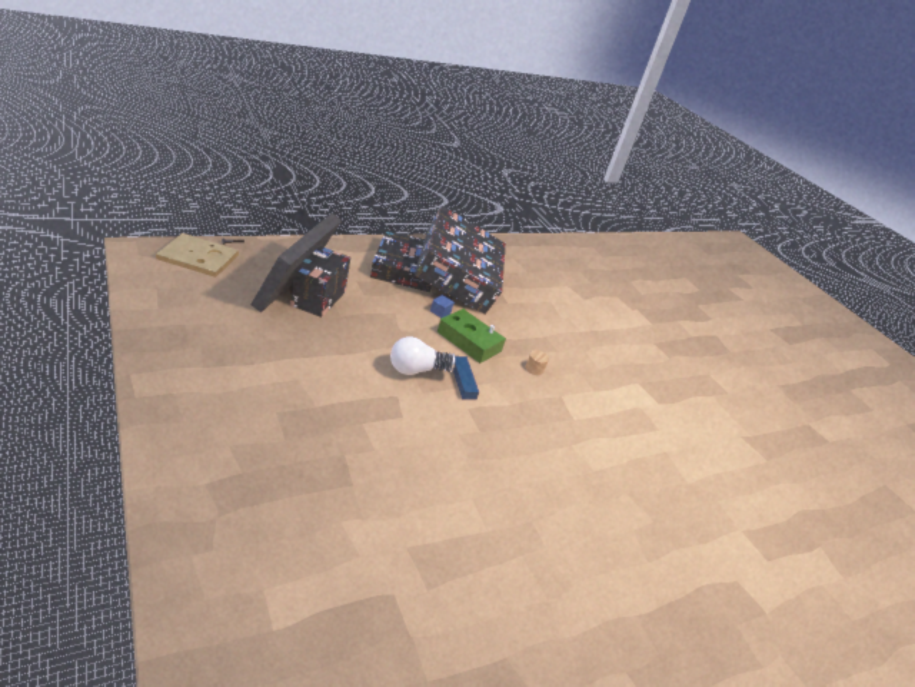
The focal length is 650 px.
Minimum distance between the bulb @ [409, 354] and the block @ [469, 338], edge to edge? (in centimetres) About 4.9 centimeters
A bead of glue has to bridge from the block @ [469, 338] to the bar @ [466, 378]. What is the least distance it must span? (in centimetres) About 1.9 centimeters
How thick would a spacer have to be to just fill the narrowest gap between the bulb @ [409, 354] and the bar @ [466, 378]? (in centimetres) About 0.7 centimeters
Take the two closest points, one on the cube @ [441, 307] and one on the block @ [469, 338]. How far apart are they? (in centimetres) About 1.7 centimeters
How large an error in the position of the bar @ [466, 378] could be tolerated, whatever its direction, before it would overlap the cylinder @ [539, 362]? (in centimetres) About 8.7 centimeters
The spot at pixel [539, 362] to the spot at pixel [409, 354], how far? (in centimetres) About 18.5 centimeters
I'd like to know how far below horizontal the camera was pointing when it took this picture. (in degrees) About 36 deg
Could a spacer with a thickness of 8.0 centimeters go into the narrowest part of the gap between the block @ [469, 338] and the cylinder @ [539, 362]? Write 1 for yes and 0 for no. 0
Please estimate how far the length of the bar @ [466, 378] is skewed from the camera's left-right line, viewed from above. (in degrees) About 77 deg
